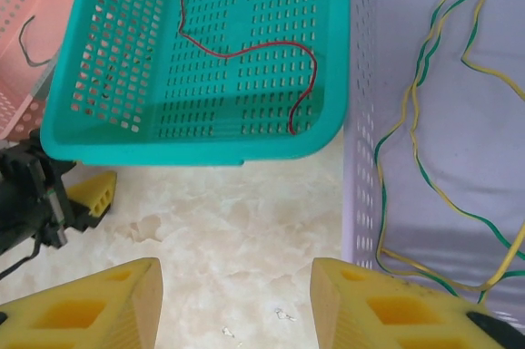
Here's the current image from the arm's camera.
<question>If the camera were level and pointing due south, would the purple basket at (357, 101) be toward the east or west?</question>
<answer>West</answer>
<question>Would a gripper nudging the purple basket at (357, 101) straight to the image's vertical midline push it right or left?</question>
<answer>Left</answer>
